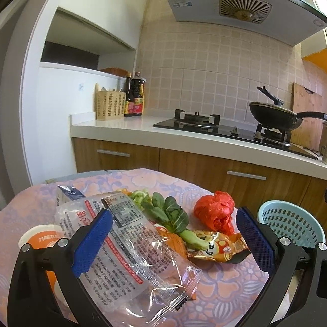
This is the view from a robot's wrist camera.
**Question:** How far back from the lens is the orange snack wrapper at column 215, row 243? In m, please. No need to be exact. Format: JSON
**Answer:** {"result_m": 0.21}

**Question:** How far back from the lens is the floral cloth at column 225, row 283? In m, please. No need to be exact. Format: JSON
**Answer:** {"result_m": 0.15}

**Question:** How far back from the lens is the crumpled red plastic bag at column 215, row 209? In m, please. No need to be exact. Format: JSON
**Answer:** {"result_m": 0.23}

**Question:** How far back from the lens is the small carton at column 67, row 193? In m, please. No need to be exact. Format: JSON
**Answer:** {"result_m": 0.20}

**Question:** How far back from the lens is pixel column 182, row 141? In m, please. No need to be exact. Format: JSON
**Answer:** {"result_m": 0.46}

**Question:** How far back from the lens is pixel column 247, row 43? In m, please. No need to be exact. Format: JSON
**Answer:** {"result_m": 0.69}

